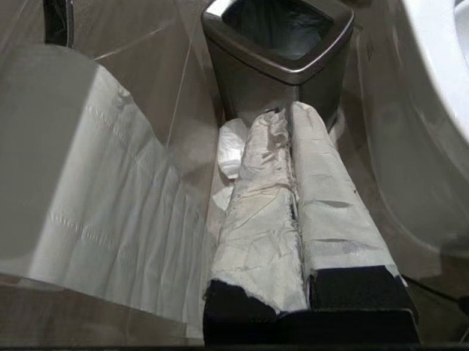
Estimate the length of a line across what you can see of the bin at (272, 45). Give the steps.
True span: about 22.7 cm
Edge pixels: (207, 40), (347, 52)
Span in pixels = sqrt((347 - 207)^2 + (52 - 40)^2) = 141 px
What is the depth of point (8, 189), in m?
0.161
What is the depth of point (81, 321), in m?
0.360
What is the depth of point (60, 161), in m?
0.172
